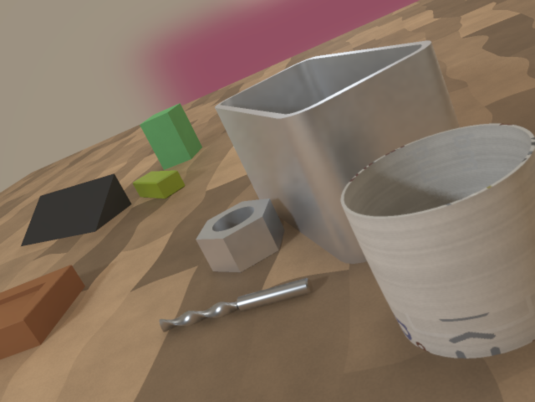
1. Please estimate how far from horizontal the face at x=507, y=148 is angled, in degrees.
89
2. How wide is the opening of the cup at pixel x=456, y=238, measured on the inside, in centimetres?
5
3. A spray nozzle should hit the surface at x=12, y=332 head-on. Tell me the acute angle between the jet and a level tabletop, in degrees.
0
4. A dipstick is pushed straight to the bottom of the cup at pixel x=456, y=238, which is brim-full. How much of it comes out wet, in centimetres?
5
